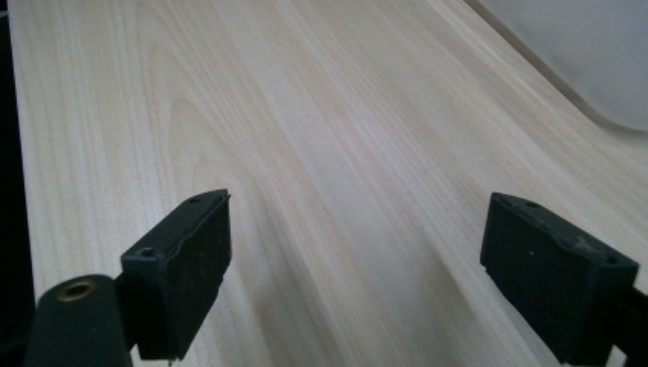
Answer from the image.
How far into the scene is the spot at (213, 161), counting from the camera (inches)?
5.5

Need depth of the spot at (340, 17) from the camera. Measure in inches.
7.1

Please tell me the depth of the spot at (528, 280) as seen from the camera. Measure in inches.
2.9

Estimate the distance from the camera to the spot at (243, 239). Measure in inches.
4.9

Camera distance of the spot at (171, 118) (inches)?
6.0

